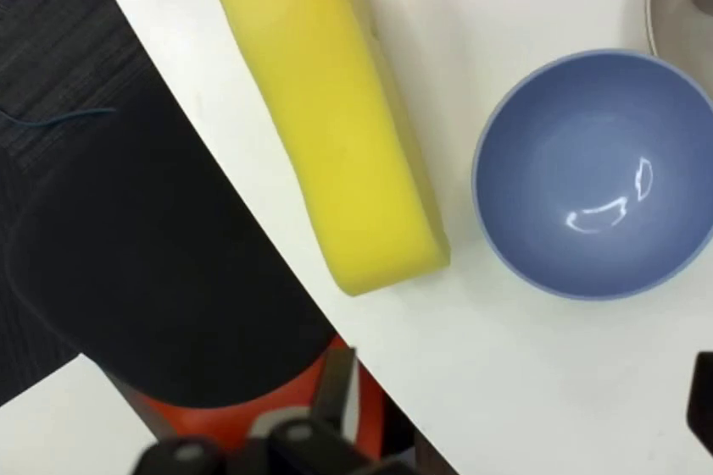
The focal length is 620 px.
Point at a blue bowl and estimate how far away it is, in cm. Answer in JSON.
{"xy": [599, 170], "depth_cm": 43.5}
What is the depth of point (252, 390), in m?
0.88
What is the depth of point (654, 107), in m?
0.39
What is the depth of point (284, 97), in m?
0.36
